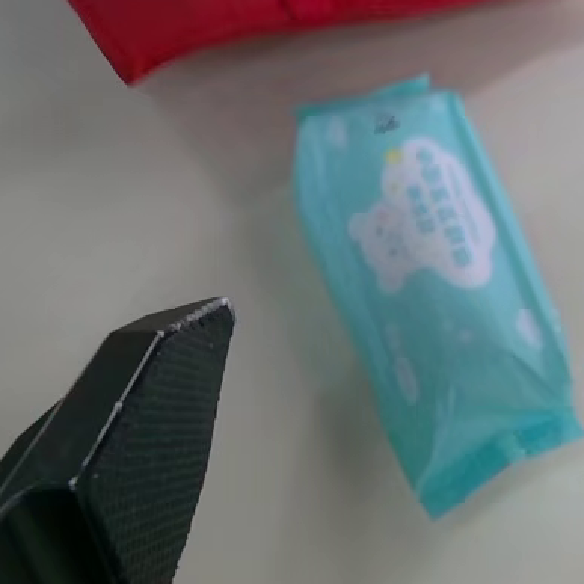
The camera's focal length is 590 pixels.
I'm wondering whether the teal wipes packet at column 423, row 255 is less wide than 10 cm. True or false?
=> true
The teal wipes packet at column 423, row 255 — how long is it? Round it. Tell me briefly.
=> Looks like 10 cm.
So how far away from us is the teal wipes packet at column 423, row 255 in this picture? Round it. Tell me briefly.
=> It's roughly 13 cm from the lens.
